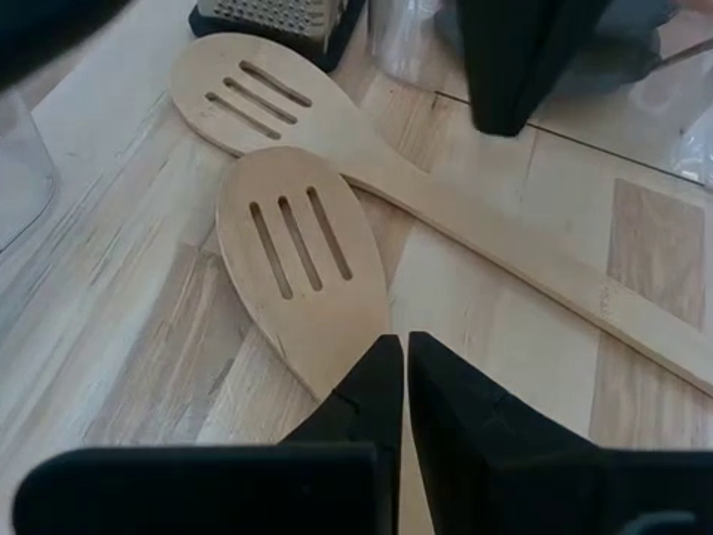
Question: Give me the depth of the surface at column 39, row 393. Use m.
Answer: 0.158 meters.

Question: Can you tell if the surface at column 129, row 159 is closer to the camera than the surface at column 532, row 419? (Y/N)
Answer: N.

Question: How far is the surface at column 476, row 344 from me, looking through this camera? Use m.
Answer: 0.185 meters.

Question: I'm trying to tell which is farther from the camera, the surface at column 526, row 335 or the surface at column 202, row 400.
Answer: The surface at column 526, row 335.

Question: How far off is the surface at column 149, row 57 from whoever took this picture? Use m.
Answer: 0.236 meters.

